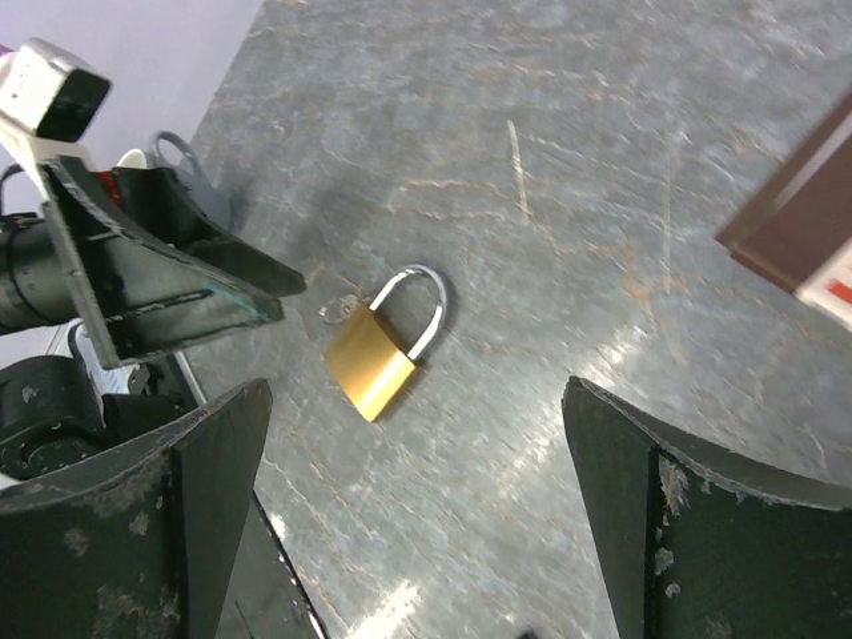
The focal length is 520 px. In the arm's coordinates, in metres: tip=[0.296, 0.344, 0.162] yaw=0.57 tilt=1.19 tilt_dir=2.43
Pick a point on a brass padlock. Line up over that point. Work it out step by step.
Brass padlock: at (368, 362)
Spot straight below the gripper: (587, 415)
Offset right in the image ≈ -0.136 m
Offset up in the image ≈ 0.038 m
Image right, in the arm's axes = (cos(yaw), sin(yaw)) = (cos(0.57), sin(0.57)) = (0.842, 0.540)
Image up, in the arm's axes = (-sin(yaw), cos(yaw)) = (-0.540, 0.842)
Move = offset right * image right + offset up * image up = -0.136 * (0.842, 0.540) + 0.038 * (-0.540, 0.842) = (-0.135, -0.041) m
Goal = tip + move = (0.296, 0.344) + (-0.135, -0.041) = (0.161, 0.303) m
Length of the move = sqrt((-0.135)^2 + (-0.041)^2) = 0.141 m
Lined up before the move (within 0.02 m)? 0.141 >= 0.02, so no
